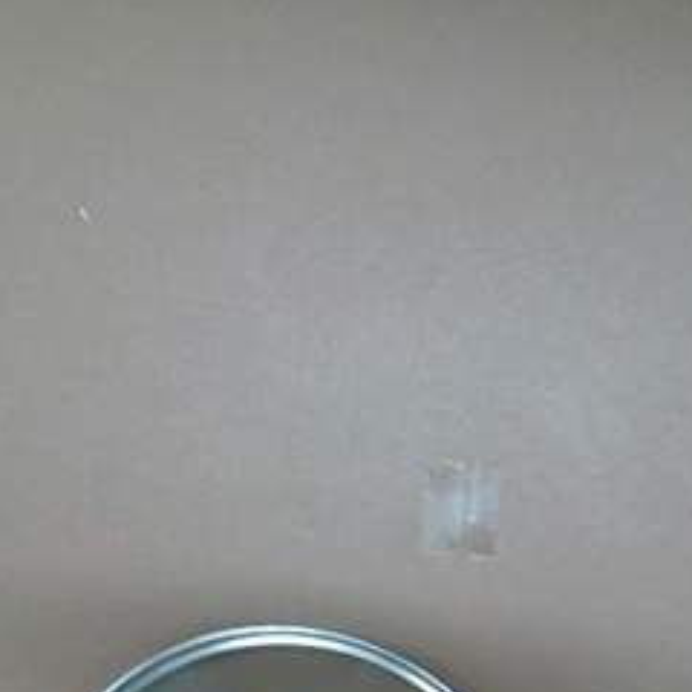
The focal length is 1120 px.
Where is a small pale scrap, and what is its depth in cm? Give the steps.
Position in the image: (465, 488)
Opposite edges: (458, 556), (464, 464)
Size in pixels = sqrt((464 - 458)**2 + (556 - 464)**2) = 92 px
True size ~ 3.0 cm
Depth = focal length * true size / size in pixels = 1120 * 3.0 / 92 = 36.5 cm
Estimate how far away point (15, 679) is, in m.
0.378
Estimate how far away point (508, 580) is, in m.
0.361
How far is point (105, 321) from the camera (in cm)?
37.3
